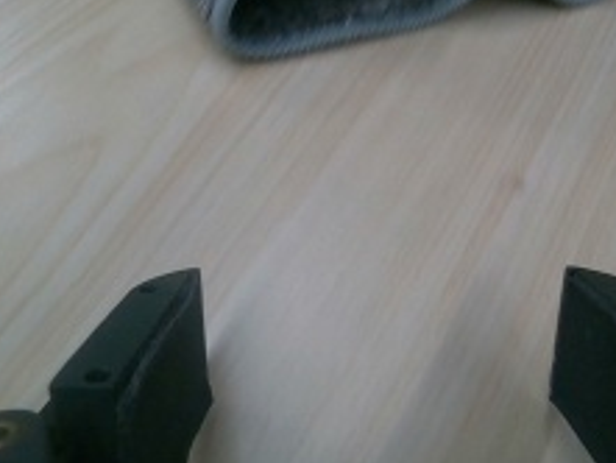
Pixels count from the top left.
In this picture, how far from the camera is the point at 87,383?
The camera is separated from the point at 87,383 by 6.4 cm.
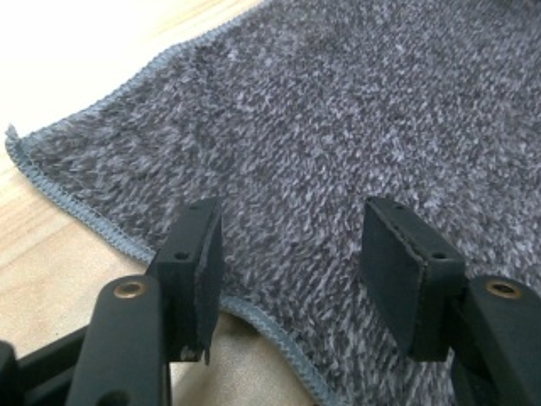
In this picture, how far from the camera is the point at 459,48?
The camera is separated from the point at 459,48 by 18.7 cm.
